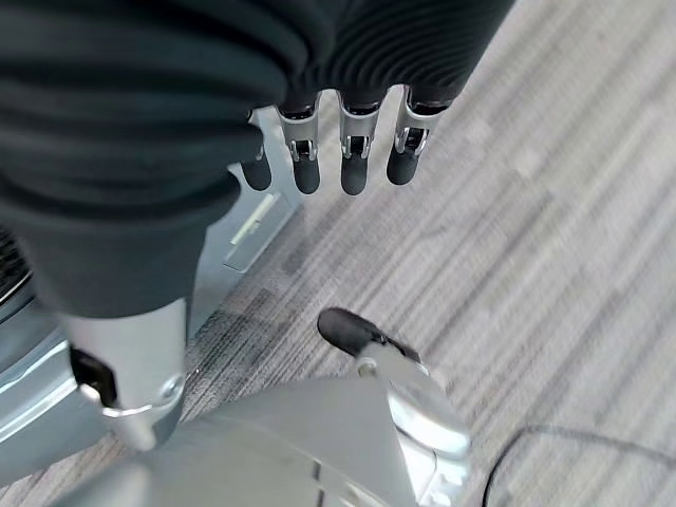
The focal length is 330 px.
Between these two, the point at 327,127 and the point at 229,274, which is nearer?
the point at 229,274

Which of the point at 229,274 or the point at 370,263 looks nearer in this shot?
the point at 229,274

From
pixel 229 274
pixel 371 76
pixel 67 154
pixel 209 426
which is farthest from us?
pixel 229 274

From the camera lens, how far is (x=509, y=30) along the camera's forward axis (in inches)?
26.84

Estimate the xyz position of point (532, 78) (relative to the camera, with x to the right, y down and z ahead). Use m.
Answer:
(0.419, -0.378, 0.662)

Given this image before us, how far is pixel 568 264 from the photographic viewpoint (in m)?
0.61

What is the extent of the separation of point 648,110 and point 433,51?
0.87m

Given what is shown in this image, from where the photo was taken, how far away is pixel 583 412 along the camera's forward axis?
57.7cm

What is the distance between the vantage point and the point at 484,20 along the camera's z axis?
0.225ft

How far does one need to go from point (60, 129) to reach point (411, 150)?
0.14m

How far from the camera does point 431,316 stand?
1.993ft

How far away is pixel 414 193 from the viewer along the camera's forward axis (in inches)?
25.25

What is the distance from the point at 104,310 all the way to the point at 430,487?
0.749 feet

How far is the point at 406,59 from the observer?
7.5 centimetres

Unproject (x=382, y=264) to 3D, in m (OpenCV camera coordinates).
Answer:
(0.115, -0.009, 0.624)

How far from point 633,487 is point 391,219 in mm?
618

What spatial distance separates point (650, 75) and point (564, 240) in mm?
387

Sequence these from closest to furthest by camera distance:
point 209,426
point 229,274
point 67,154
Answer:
point 67,154 → point 209,426 → point 229,274

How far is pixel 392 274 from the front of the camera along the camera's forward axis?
0.62 m

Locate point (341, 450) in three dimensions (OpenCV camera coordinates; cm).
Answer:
(0.8, 7.4, 13.6)

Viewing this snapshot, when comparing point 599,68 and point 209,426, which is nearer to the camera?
point 209,426

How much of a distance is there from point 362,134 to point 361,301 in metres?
0.49

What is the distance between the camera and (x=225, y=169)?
6.4 centimetres
